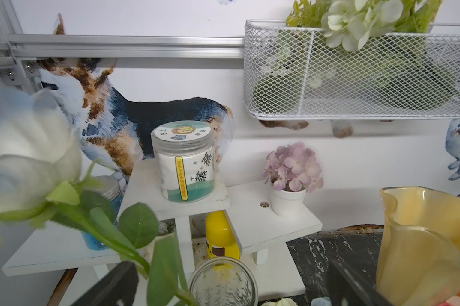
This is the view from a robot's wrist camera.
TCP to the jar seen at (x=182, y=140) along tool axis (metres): 0.164
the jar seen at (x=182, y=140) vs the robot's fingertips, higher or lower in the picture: higher
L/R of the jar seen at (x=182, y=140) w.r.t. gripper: left
